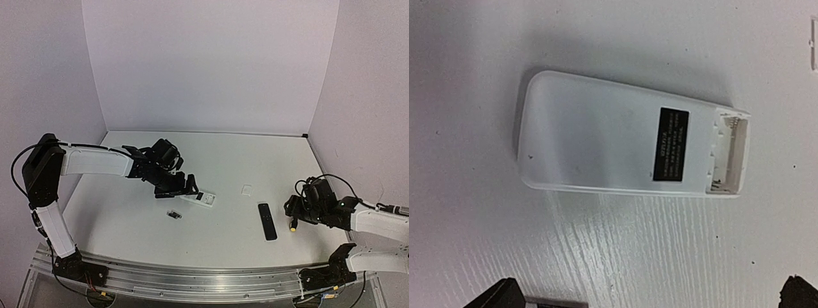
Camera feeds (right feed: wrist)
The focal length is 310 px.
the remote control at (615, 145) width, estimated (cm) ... 5
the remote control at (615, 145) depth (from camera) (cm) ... 14
